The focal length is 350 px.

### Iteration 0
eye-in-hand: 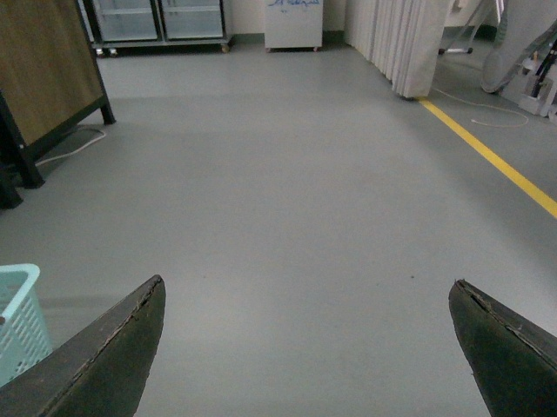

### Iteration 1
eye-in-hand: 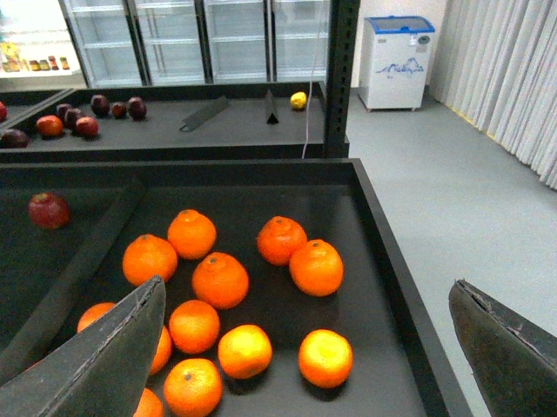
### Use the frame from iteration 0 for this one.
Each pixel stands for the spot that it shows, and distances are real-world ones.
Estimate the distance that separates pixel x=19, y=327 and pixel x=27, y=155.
91 centimetres

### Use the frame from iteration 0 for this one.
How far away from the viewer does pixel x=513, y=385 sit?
8 centimetres

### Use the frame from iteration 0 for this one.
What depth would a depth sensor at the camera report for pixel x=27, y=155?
124 centimetres

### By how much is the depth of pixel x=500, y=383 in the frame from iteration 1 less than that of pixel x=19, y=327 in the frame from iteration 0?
49 centimetres

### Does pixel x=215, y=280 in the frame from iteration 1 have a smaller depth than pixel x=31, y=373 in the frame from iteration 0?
no

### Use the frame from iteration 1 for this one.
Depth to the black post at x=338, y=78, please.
85 centimetres

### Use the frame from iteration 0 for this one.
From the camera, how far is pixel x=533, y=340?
7 centimetres

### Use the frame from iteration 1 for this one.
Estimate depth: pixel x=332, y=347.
48 centimetres

